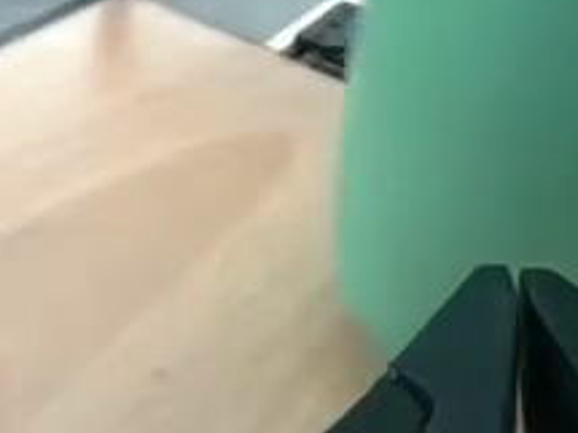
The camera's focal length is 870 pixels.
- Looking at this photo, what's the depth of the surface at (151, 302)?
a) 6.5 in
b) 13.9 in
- a
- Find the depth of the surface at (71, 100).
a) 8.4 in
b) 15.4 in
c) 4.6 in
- a
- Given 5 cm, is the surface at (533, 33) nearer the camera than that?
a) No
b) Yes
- a
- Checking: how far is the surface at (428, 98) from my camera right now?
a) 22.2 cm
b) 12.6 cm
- b
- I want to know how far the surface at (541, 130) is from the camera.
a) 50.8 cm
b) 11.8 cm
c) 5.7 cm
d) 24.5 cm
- b
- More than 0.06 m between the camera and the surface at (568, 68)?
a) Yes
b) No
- a
